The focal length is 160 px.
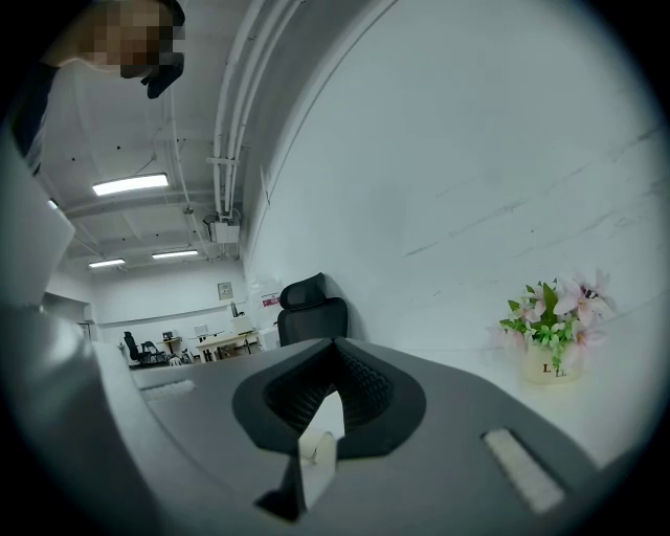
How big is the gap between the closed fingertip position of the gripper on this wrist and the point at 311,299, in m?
0.731

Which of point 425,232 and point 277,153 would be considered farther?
point 277,153

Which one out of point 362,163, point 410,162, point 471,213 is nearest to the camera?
point 471,213

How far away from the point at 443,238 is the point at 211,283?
222.20 inches

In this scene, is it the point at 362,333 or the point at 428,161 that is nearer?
the point at 428,161

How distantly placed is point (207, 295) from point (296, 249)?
476.4 centimetres

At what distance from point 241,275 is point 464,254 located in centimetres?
563.8

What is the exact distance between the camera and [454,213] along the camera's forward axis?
334mm

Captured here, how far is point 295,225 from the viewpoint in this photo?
107.6 cm

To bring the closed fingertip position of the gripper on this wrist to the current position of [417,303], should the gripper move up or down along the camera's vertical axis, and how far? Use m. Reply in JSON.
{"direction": "down", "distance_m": 0.068}

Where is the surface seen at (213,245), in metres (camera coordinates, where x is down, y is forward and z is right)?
(-0.486, 3.658, -3.356)

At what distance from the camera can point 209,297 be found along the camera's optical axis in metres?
4.020

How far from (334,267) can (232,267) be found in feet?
16.905

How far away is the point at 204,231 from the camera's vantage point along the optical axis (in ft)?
10.135

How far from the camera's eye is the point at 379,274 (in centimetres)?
55.2

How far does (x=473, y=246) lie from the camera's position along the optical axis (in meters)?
0.308

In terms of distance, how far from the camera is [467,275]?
0.325 m

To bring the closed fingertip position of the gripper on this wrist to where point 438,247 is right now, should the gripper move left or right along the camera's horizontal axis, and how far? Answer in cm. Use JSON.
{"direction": "right", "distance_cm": 27.9}

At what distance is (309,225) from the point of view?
92.1 cm

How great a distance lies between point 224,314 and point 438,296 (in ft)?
18.160

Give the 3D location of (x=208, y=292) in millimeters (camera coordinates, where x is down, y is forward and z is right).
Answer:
(894, 4030, -3896)

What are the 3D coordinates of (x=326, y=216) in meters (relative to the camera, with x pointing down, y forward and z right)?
(-0.237, 0.773, -0.052)

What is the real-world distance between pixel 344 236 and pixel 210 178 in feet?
10.429

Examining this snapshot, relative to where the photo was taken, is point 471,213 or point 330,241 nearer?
point 471,213

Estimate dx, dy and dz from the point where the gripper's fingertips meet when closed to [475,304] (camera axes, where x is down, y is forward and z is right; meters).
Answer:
(0.048, 0.203, 0.350)

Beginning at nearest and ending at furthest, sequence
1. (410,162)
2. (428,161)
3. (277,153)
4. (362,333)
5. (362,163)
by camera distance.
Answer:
(428,161) → (410,162) → (362,163) → (362,333) → (277,153)

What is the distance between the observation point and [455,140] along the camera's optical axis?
0.942 ft
